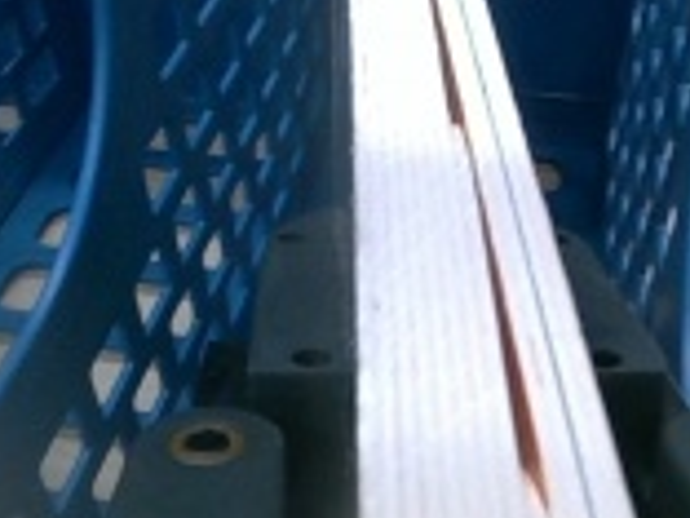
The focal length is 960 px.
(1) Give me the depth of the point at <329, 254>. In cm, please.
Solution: 10.1
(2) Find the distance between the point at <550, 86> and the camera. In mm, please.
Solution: 299
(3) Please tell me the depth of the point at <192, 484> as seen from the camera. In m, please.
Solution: 0.068
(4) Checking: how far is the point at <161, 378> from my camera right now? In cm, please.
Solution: 18.4
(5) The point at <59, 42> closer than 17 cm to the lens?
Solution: nope
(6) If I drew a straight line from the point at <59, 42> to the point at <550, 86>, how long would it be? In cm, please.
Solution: 15.1
